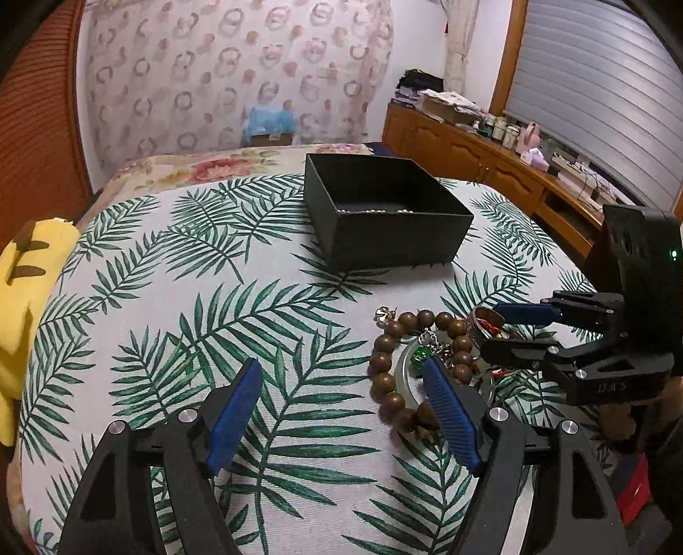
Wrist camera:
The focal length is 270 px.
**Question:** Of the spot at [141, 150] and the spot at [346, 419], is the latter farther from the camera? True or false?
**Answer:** False.

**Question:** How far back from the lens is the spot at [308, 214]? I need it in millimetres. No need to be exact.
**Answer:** About 281 mm.

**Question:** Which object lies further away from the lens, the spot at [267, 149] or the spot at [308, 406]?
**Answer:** The spot at [267, 149] is the farther one.

